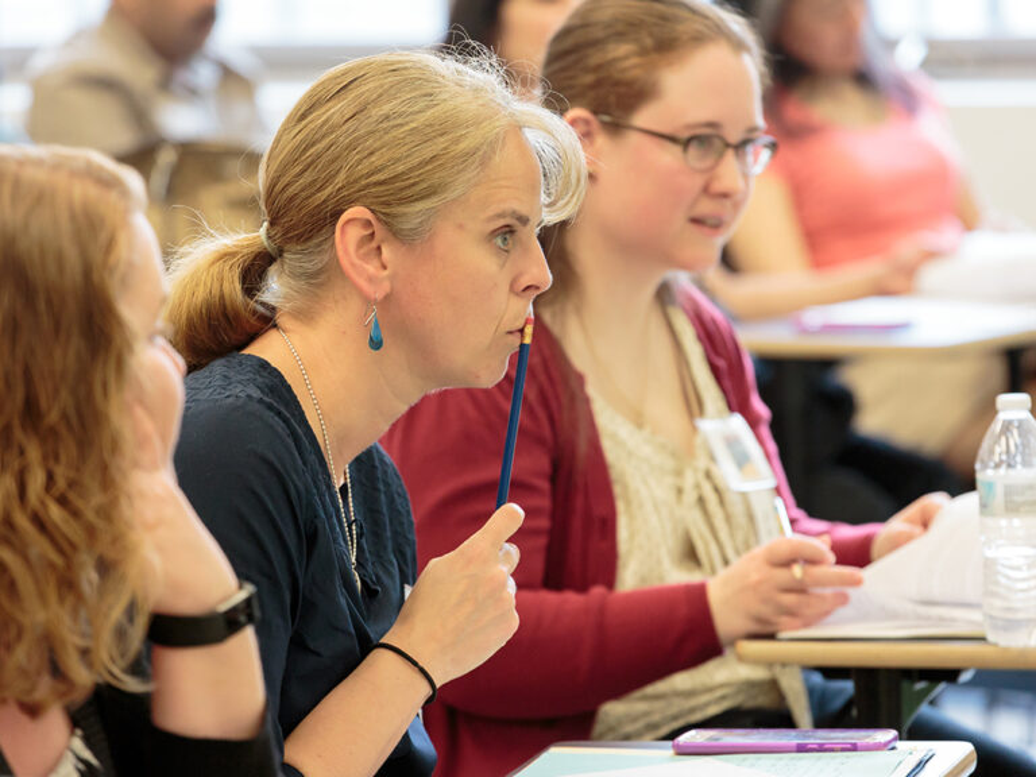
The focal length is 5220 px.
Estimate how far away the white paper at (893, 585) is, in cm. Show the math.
Opposite edges: (779, 635), (984, 634)
Real size ≈ 14.9 cm
Apparent size = √((984 − 779)² + (635 − 634)²) = 205 px
Depth = focal length × real size ÷ apparent size = 5220 × 14.9 ÷ 205 = 379.4 cm
